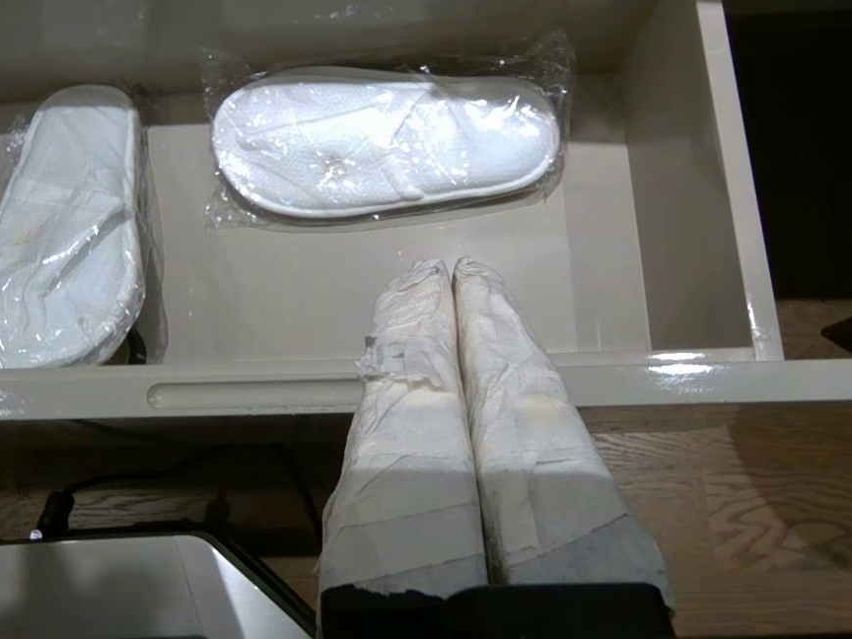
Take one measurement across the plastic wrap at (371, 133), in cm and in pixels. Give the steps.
True span ≈ 28.8 cm
Edges: (212, 142), (567, 122)
Apparent span = √((567 − 212)² + (142 − 122)²) = 356 px
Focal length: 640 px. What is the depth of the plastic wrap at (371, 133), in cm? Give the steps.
Depth = focal length × true span ÷ apparent span = 640 × 28.8 ÷ 356 = 51.8 cm
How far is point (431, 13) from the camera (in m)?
0.467
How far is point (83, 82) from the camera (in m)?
0.544
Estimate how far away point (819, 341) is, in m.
0.883
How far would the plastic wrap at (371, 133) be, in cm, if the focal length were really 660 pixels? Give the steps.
Depth = focal length × true span ÷ apparent span = 660 × 28.8 ÷ 356 = 53.4 cm
